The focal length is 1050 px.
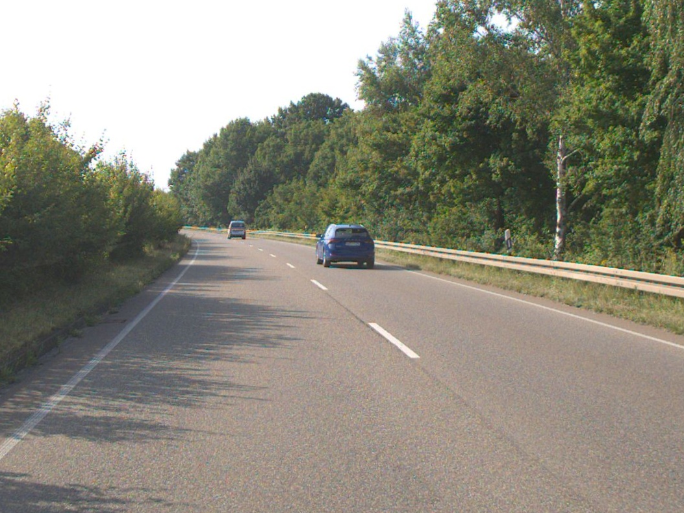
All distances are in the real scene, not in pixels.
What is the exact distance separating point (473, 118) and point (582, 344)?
25.0 metres

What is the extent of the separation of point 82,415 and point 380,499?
3201 mm

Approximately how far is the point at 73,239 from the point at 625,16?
52.8ft

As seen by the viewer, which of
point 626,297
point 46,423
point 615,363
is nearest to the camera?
point 46,423

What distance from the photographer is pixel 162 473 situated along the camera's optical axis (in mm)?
6468

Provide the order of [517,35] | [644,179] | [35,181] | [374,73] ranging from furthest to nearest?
[374,73] > [517,35] > [644,179] > [35,181]

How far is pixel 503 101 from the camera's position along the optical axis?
3473cm

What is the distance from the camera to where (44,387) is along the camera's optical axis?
377 inches

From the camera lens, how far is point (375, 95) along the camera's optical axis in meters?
58.5

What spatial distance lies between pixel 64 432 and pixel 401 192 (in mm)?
46625

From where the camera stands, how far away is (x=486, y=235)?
40045mm

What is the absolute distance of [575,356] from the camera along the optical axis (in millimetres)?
12550

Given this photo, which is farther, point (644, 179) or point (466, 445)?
point (644, 179)

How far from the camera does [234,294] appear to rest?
22.1 meters

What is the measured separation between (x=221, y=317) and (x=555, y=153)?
21.3m

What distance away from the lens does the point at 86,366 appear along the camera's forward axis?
36.1 feet

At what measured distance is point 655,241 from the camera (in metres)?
28.1

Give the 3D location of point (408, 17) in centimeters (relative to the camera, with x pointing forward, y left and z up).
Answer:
(5807, -367, 1261)

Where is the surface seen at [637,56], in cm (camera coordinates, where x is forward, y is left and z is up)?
(2562, -709, 459)

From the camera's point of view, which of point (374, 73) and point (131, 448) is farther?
point (374, 73)

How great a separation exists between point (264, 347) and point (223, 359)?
3.82 feet

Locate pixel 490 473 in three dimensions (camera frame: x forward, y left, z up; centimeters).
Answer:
(661, -91, -128)

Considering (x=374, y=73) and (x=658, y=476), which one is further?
(x=374, y=73)
